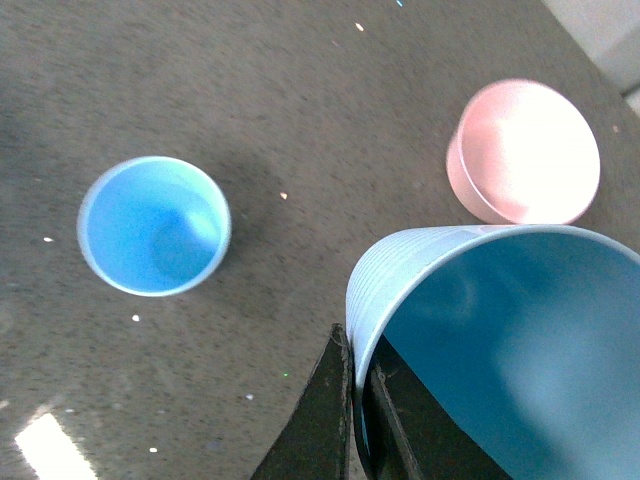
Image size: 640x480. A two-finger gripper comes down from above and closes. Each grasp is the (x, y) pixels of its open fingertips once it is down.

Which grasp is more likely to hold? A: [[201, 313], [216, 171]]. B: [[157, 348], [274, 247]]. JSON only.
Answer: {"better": "A", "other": "slips"}

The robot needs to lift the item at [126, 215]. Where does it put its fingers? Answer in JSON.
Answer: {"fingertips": [[99, 286], [224, 188]]}

